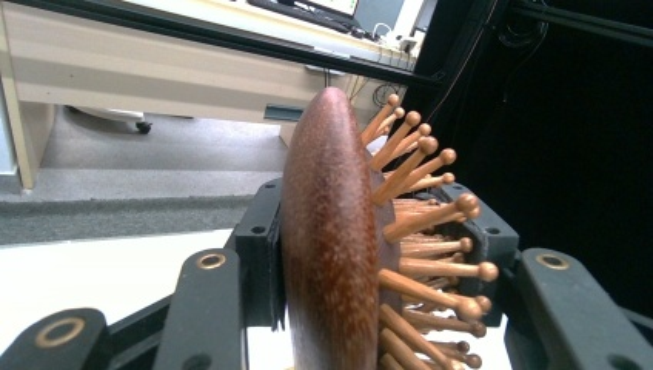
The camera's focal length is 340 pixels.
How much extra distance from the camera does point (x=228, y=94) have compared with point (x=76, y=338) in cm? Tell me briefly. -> I'd say 123.6 cm.
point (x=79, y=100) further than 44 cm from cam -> yes
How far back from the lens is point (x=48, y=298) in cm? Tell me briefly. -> 26.8 cm from the camera.
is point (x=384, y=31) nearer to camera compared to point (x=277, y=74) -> no
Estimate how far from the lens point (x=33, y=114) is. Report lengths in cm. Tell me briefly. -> The depth is 118.1 cm.
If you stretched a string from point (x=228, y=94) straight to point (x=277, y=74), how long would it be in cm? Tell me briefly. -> Roughly 20.7 cm in a straight line.
